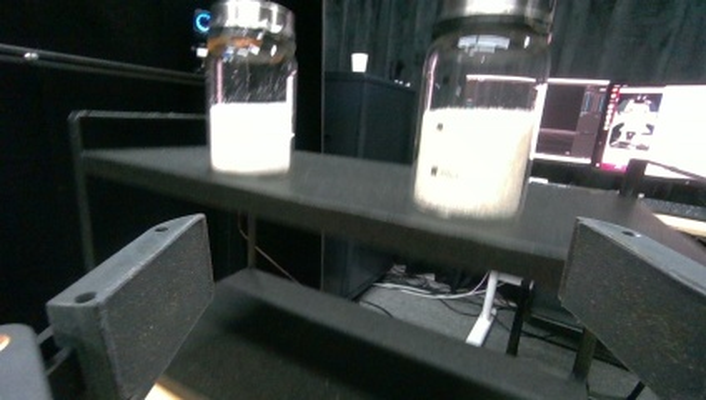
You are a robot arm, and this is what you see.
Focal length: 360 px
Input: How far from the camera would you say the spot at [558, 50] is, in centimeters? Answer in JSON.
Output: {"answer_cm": 182.8}
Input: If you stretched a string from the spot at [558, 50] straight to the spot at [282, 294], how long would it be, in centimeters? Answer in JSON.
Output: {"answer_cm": 190.8}
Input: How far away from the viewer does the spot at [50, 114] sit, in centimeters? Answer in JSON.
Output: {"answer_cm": 102.6}
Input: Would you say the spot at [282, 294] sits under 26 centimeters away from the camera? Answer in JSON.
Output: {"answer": false}
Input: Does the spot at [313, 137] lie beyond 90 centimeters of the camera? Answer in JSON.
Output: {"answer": true}
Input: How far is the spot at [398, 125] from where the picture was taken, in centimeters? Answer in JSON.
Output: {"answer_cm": 209.2}
